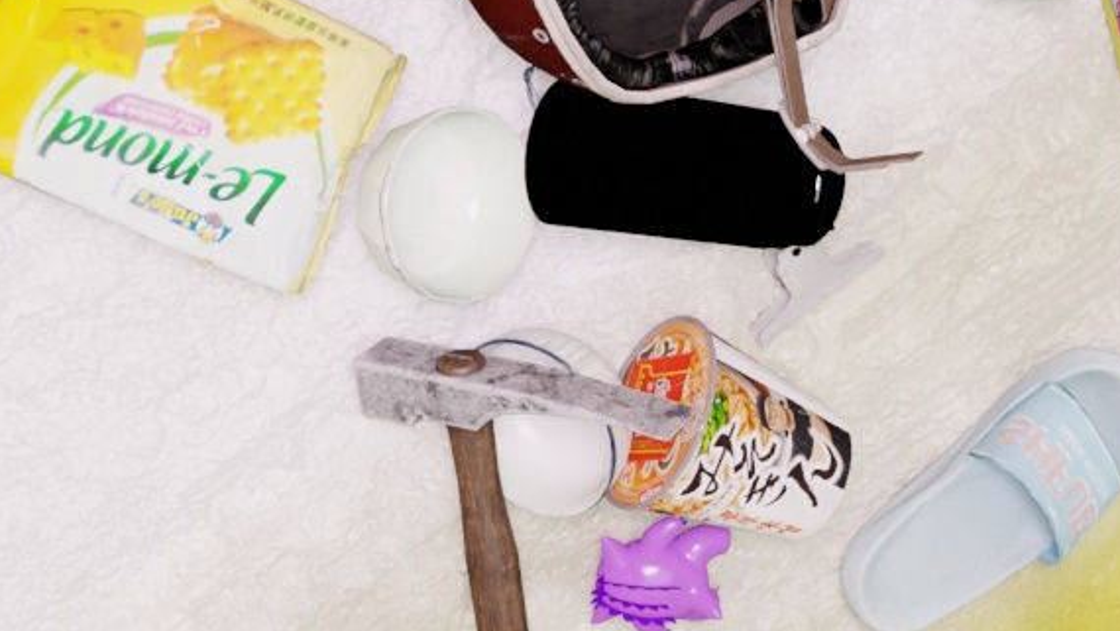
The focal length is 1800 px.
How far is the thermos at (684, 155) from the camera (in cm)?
108.3
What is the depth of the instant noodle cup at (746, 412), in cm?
111.5
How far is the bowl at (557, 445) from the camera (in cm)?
110.0
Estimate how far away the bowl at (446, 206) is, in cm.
107.0
